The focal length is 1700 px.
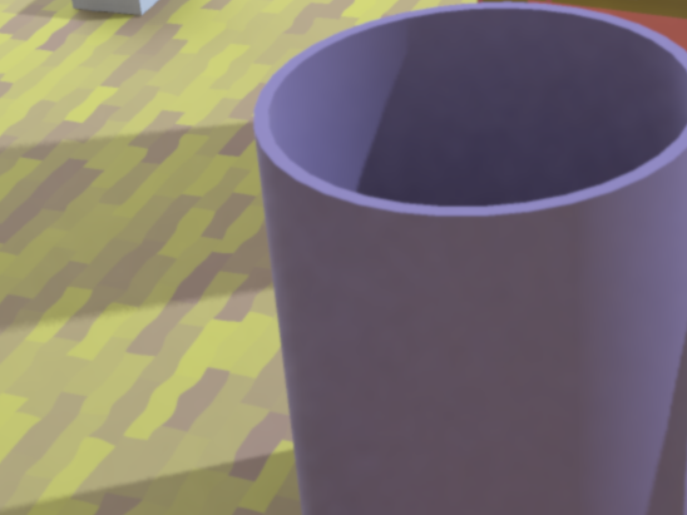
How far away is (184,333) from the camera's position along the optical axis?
477 millimetres

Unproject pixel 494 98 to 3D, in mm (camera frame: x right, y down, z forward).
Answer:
(34, -36, 384)

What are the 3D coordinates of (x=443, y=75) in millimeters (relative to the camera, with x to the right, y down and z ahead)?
(22, -41, 381)

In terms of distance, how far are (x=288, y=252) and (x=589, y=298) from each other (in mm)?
59

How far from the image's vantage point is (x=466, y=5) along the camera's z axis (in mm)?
374

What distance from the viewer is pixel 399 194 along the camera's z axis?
0.393m

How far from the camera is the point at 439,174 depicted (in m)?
0.394

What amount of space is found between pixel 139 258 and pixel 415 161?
0.480 ft

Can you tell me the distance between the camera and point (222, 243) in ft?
1.691

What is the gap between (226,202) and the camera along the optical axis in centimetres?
53.6

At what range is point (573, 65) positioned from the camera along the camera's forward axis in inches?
14.66

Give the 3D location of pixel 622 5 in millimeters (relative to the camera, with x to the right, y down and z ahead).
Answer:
(78, -71, 478)

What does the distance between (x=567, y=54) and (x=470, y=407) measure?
0.091 m

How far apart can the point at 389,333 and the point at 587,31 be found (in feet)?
0.293

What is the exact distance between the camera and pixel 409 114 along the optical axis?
384 millimetres

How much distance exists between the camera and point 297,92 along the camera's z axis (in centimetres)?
35.8
